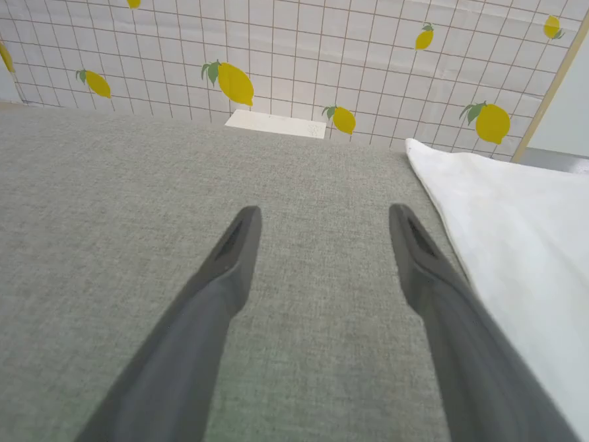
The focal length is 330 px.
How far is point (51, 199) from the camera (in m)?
0.164
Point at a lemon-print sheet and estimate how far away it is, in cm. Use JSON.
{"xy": [288, 39], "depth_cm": 65.6}
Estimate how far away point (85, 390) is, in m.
0.096
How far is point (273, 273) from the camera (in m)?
0.138
